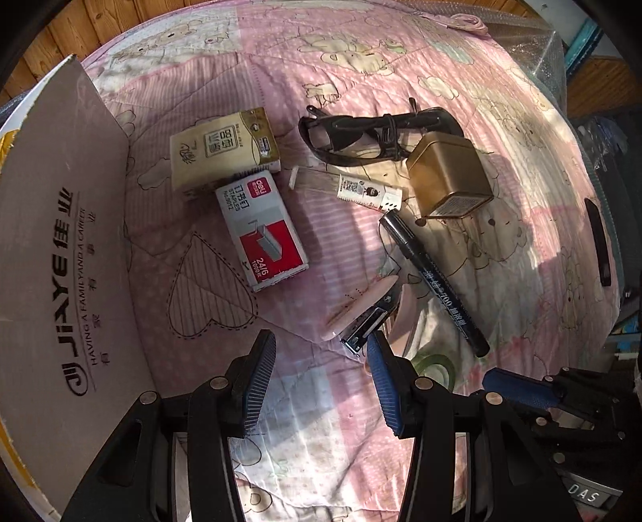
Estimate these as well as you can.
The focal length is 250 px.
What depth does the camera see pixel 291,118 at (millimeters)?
About 174 mm from the camera.
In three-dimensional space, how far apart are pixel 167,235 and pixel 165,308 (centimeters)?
About 5.1 cm apart.
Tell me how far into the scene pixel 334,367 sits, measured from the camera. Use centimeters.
Looks like 14.7 cm.
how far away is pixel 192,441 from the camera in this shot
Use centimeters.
Maybe 4.9 cm.
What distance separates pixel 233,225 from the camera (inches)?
5.5 in or so.
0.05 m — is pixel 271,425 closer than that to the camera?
Nope
